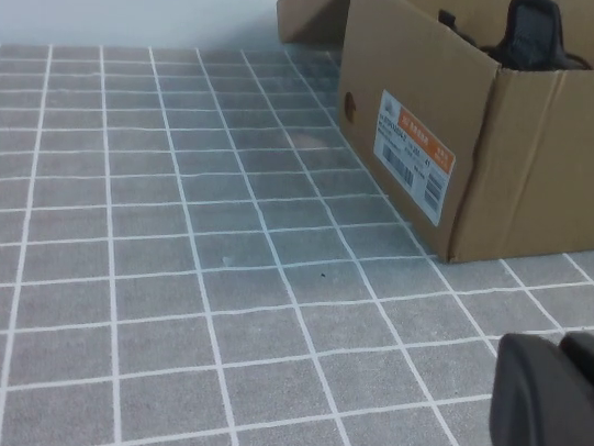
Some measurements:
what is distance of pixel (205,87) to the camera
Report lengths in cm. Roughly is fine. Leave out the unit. 63
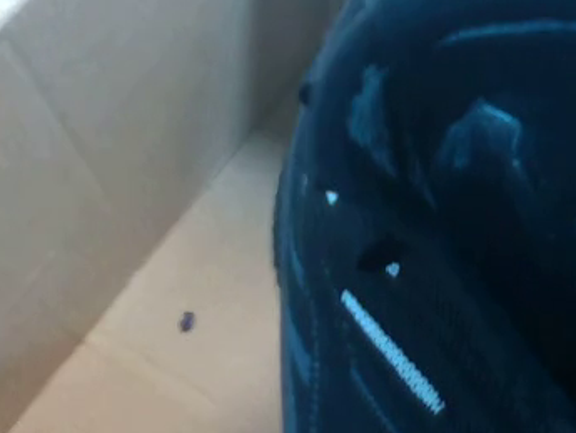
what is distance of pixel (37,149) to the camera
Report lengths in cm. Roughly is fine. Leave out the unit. 32
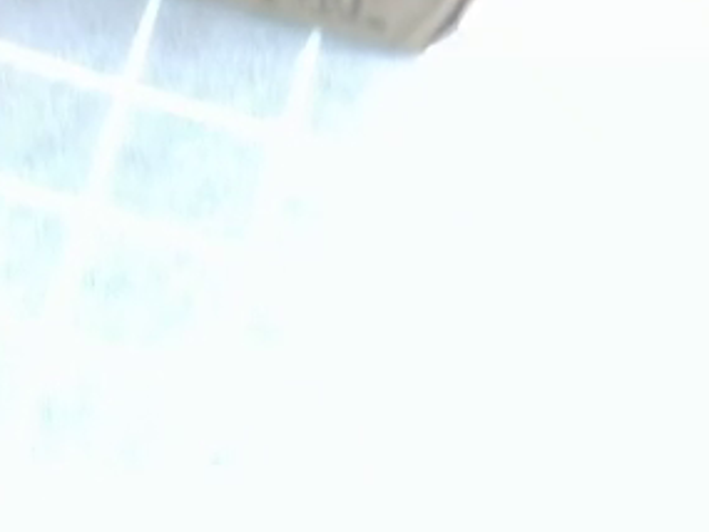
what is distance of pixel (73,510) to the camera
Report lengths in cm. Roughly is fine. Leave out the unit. 40
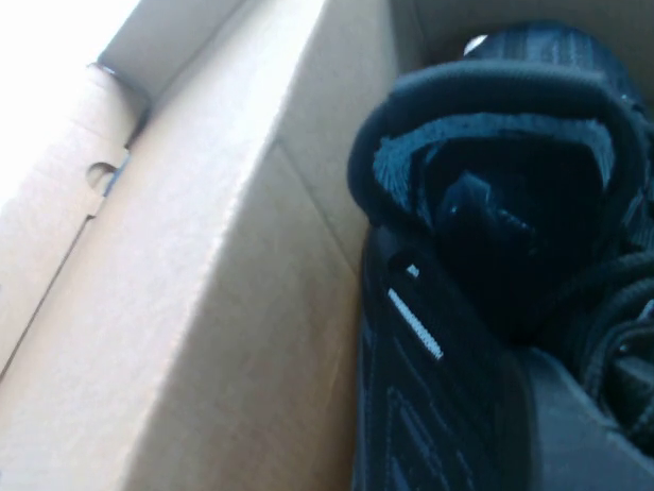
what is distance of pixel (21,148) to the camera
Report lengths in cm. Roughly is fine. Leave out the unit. 34
